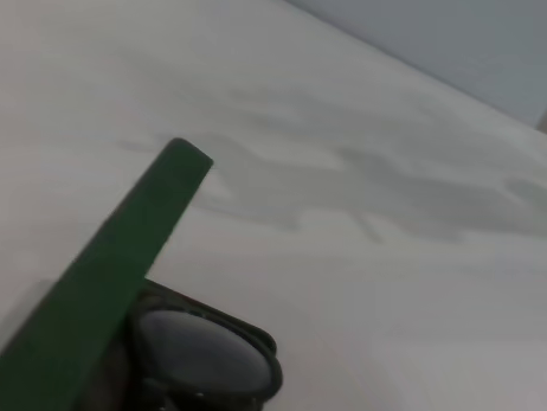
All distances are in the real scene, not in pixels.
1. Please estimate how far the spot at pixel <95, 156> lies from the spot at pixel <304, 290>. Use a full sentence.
The vector from the spot at pixel <95, 156> to the spot at pixel <304, 290> has a length of 127 mm.
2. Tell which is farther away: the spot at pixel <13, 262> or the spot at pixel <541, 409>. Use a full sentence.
In this photo, of the spot at pixel <13, 262> and the spot at pixel <541, 409>, the more distant one is the spot at pixel <541, 409>.
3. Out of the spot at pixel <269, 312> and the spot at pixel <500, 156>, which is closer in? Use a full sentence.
Of the spot at pixel <269, 312> and the spot at pixel <500, 156>, the camera is closer to the spot at pixel <269, 312>.
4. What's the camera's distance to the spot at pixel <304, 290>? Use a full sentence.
The range from the camera to the spot at pixel <304, 290> is 341 mm.
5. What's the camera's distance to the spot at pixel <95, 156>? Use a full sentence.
From the viewpoint of this photo, the spot at pixel <95, 156> is 367 mm away.
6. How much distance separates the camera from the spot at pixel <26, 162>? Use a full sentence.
The depth of the spot at pixel <26, 162> is 339 mm.
